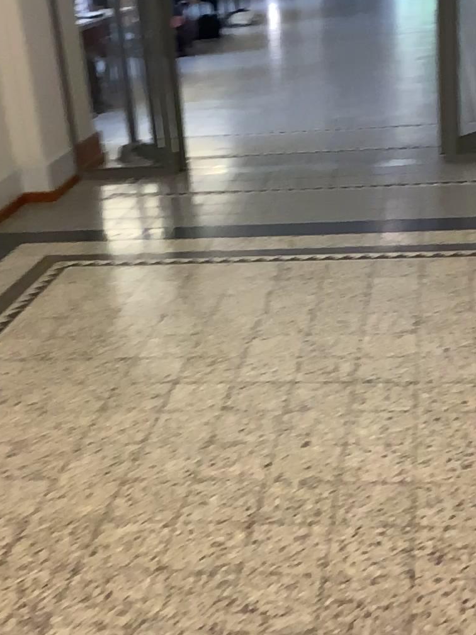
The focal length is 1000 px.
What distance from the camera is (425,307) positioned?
12.4 feet

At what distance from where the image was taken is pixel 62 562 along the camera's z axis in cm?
252

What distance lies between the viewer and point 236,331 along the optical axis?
3760 mm

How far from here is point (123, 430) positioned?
3.13 m

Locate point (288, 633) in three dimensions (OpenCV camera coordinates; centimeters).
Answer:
(11, 67, 220)

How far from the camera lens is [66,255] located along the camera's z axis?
4.77 m

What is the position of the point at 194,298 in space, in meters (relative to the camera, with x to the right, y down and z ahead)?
(-0.18, -0.08, 4.12)

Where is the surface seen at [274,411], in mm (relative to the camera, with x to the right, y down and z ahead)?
(114, 291, 3150)

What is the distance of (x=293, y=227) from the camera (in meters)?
4.84

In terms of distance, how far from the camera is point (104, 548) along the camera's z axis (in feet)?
8.40

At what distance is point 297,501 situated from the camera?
2675mm

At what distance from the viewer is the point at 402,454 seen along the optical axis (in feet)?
9.33
